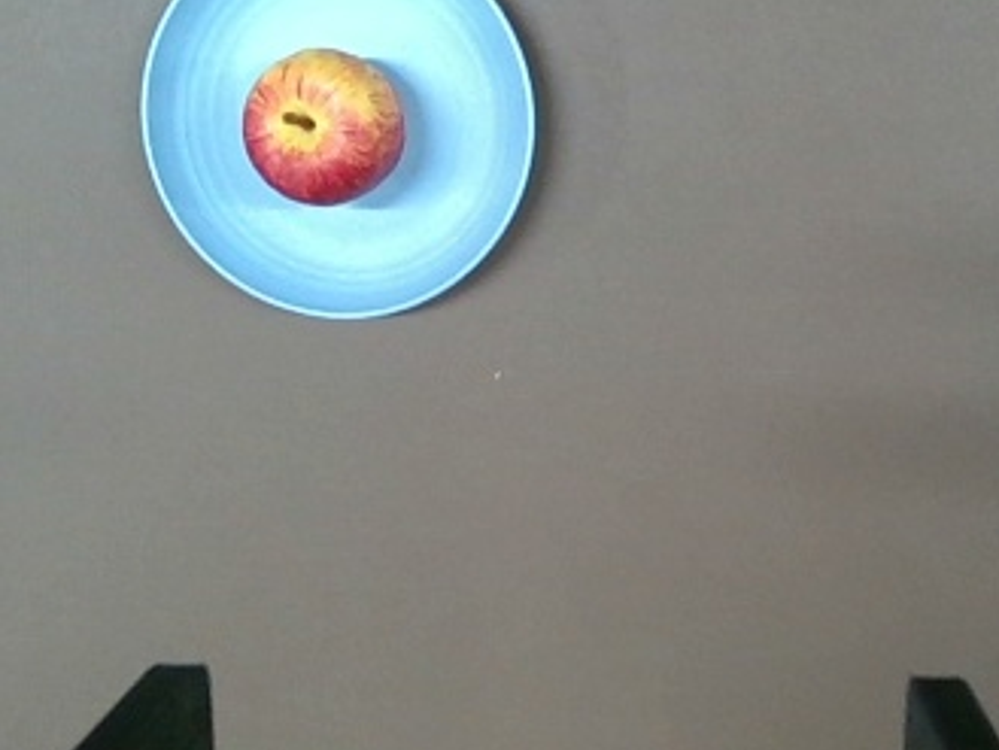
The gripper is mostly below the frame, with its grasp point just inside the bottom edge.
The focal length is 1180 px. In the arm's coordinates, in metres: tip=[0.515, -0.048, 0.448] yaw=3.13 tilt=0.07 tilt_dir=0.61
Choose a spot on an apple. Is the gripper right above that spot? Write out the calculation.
Apple: at (326, 110)
Spot straight below the gripper: (666, 306)
Gap right in the picture ≈ -0.153 m
Gap up in the picture ≈ 0.101 m
Picture right, in the arm's axes = (cos(yaw), sin(yaw)) = (cos(3.13), sin(3.13)) = (-1.000, 0.012)
Picture up, in the arm's axes = (-sin(yaw), cos(yaw)) = (-0.012, -1.000)
Move = gap right * picture right + gap up * picture up = -0.153 * (-1.000, 0.012) + 0.101 * (-0.012, -1.000) = (0.152, -0.103) m
Target = tip + move = (0.515, -0.048) + (0.152, -0.103) = (0.667, -0.151) m
Distance to move = sqrt(0.152^2 + (-0.103)^2) = 0.184 m
Lined up (within 0.02 m)? 0.184 >= 0.02, so no
